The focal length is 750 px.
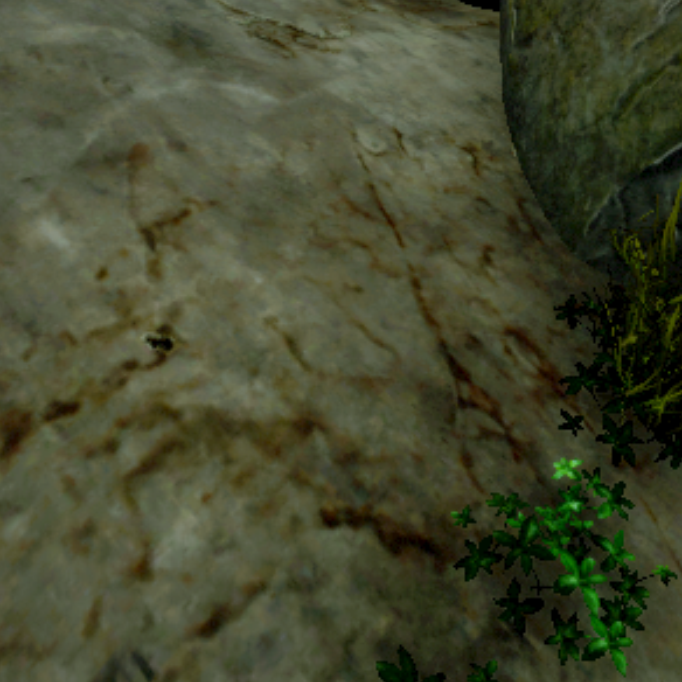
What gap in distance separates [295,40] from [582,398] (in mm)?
2076

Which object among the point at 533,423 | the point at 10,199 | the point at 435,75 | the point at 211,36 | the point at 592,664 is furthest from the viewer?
the point at 435,75

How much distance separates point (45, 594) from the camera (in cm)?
191

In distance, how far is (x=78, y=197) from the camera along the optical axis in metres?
2.50

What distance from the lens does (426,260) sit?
2621mm

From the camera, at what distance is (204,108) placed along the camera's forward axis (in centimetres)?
285

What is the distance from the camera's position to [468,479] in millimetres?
2145

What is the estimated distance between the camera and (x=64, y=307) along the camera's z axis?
2.29 metres

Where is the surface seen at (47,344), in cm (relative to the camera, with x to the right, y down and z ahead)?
(-80, -1, 222)

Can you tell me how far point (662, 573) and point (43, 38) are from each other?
2.81m

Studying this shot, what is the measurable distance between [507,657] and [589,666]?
0.66 ft

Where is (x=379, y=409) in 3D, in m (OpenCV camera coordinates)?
(0.12, 0.18, 2.22)

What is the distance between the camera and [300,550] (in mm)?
1994

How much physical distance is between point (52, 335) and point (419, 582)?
3.95 feet

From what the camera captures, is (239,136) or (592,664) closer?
(592,664)

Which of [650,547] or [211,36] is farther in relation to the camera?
[211,36]

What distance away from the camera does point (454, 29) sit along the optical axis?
3.88m

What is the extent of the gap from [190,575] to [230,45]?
220cm

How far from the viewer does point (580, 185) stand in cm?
276

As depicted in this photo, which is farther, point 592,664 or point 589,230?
point 589,230

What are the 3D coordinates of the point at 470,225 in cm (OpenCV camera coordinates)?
(50, -45, 278)

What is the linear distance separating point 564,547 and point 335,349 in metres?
0.84

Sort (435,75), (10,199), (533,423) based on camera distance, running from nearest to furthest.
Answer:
1. (533,423)
2. (10,199)
3. (435,75)
